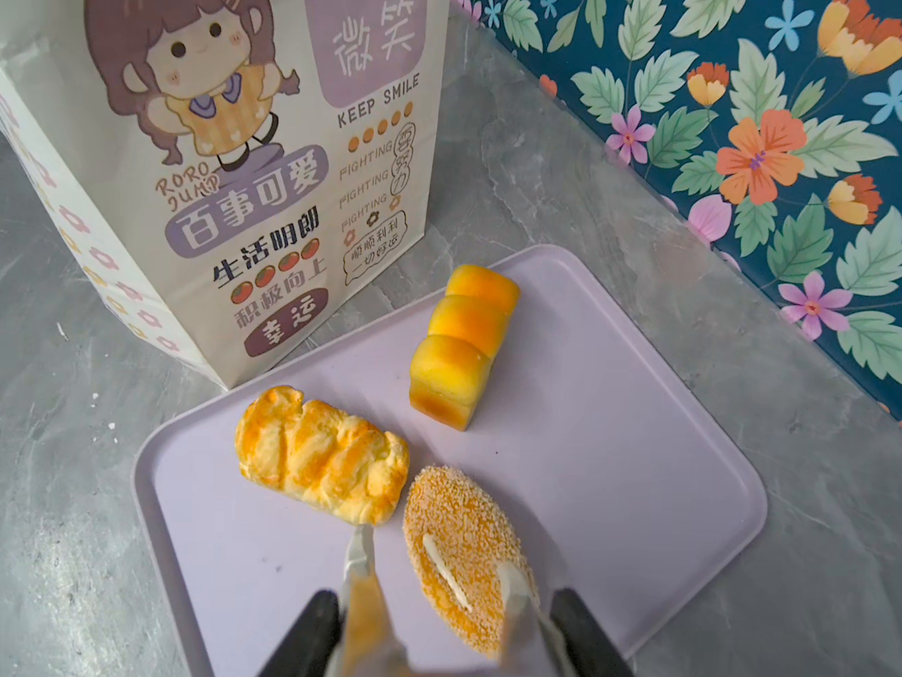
1. If the photo were read like a map with north at the top, which of the golden seeded oval roll located at (457, 542) or the orange blocky loaf would be further south?
the golden seeded oval roll
2. If the braided glazed roll located at (322, 457) were moved farther out on its current side of the gripper, which way would it go in the image, right or left?
left
